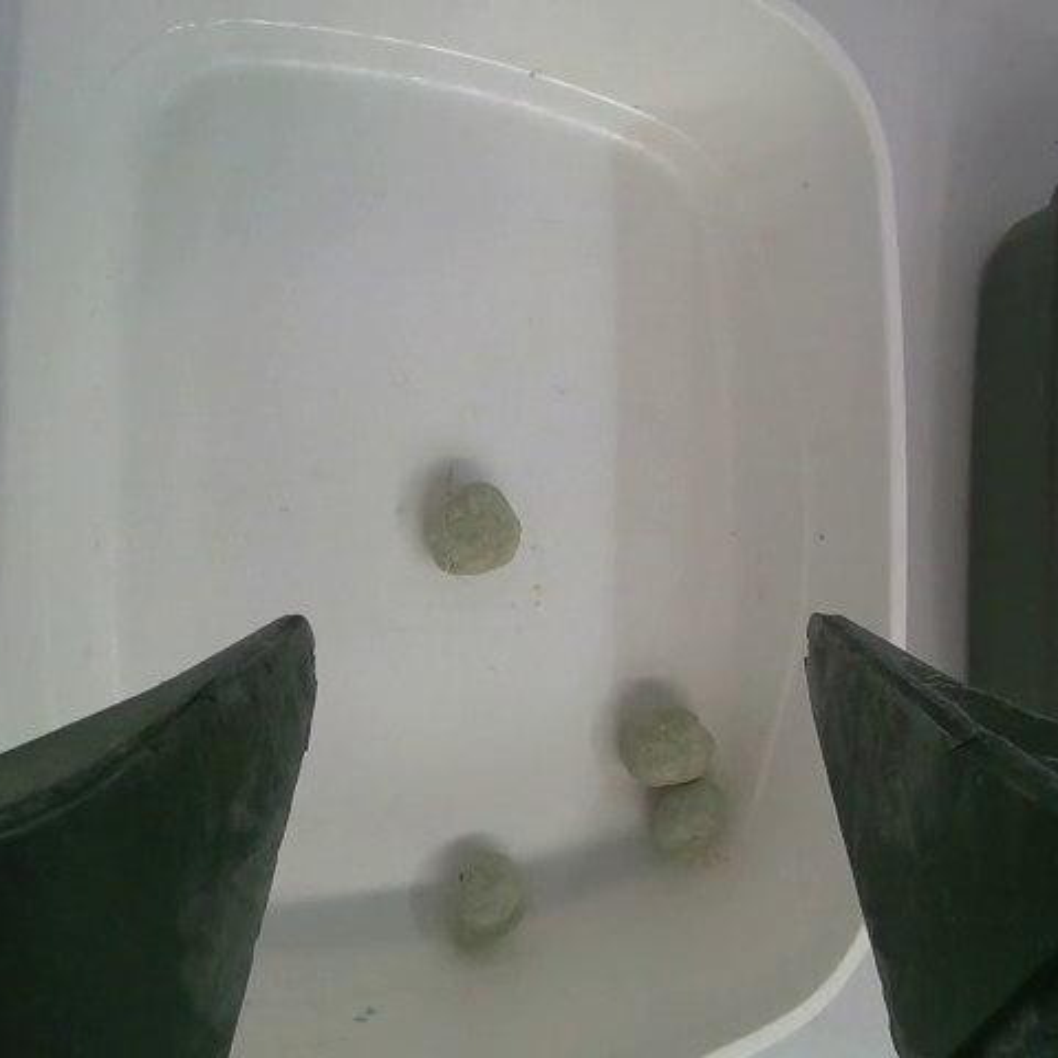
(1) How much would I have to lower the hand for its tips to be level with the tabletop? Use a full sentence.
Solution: The fingertips are 16.6 centimeters off the tabletop.
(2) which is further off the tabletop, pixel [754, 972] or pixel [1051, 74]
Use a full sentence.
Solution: The one that's higher is pixel [754, 972].
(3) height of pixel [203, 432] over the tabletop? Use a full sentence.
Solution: Measured up from the tabletop, pixel [203, 432] is at 0.0 centimeters.
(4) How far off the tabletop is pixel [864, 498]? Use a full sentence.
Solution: Pixel [864, 498] is 6.8 centimeters above the tabletop.
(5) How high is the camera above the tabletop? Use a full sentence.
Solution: The lens's height over the tabletop is 30.2 centimeters.
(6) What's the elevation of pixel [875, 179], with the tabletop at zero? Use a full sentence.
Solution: Measured up from the tabletop, pixel [875, 179] is at 7.9 centimeters.
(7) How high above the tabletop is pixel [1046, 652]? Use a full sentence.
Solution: Measured up from the tabletop, pixel [1046, 652] is at 5.4 centimeters.
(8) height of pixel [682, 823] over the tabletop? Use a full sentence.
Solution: Measured up from the tabletop, pixel [682, 823] is at 1.6 centimeters.
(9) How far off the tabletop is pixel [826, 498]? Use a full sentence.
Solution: Measured up from the tabletop, pixel [826, 498] is at 4.9 centimeters.
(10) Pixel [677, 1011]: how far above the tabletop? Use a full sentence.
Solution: Measured up from the tabletop, pixel [677, 1011] is at 5.7 centimeters.
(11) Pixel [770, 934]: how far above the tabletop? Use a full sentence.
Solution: Measured up from the tabletop, pixel [770, 934] is at 5.1 centimeters.
